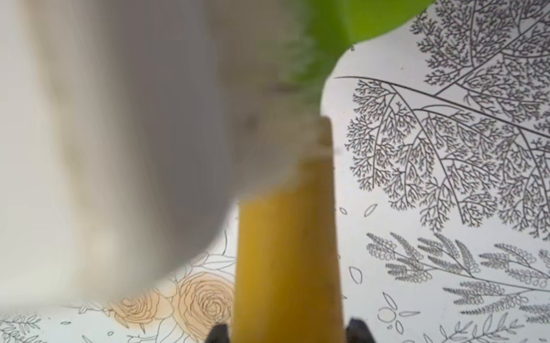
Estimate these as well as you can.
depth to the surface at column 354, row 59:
0.167 m.
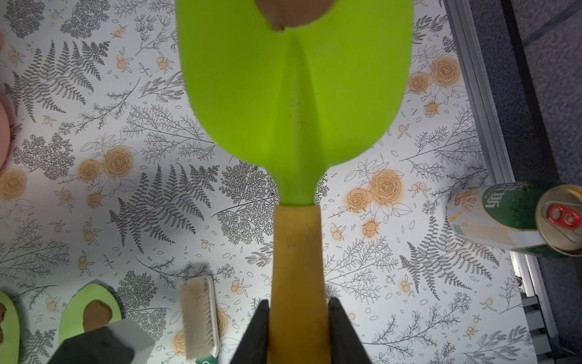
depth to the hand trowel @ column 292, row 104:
0.066 m.
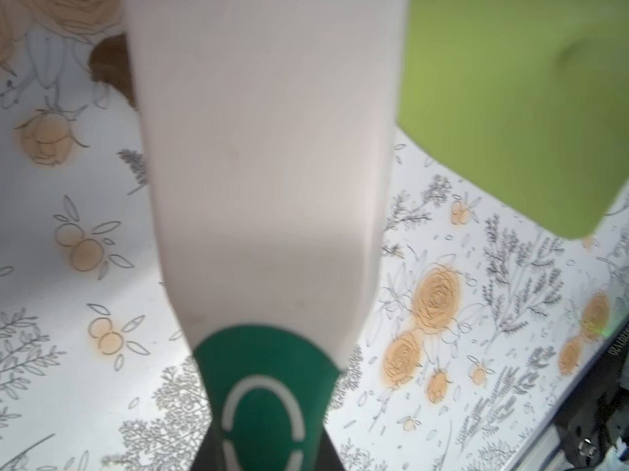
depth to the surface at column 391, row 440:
0.227 m.
